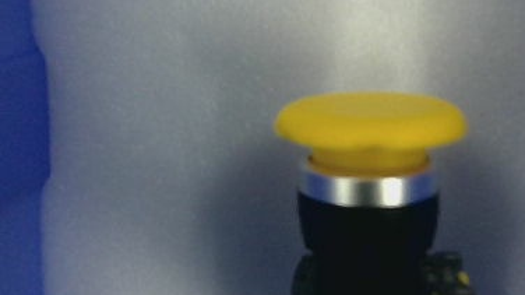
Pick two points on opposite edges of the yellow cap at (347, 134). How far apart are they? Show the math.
Physical size ~ 4.4 cm
Edge pixels: (277, 134), (464, 134)
Apparent size = 464 - 277 = 187 px
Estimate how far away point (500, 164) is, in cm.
16.8
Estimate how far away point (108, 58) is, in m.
0.171
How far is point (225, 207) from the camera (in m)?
0.177
